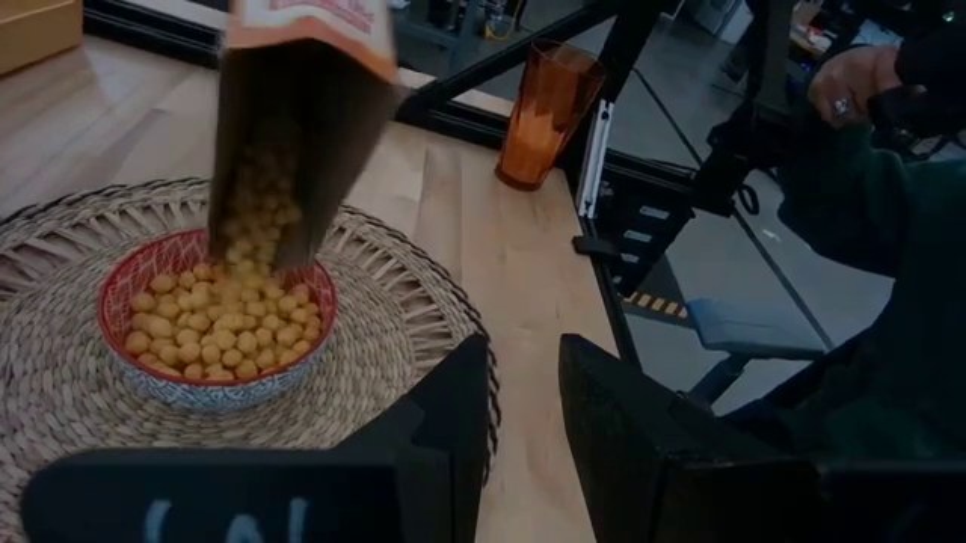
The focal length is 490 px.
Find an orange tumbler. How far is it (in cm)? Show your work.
Location: (562, 83)
Edge pixels: (530, 189), (572, 47)
Size in pixels = sqrt((572 - 530)^2 + (189 - 47)^2) = 148 px
Real size: about 16.8 cm
Distance from the camera = focal length * real size / size in pixels = 490 * 16.8 / 148 = 55.6 cm
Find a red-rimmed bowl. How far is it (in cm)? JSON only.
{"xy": [172, 254], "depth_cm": 28.7}
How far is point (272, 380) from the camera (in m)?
0.260
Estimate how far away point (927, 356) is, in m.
0.505
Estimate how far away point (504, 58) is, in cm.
58.3
